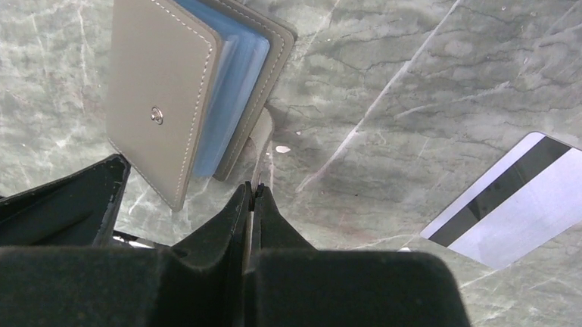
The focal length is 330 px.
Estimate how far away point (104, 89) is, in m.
0.201
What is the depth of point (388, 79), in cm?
15.0
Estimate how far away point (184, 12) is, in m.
0.116
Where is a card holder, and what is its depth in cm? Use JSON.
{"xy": [188, 94], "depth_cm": 13.0}
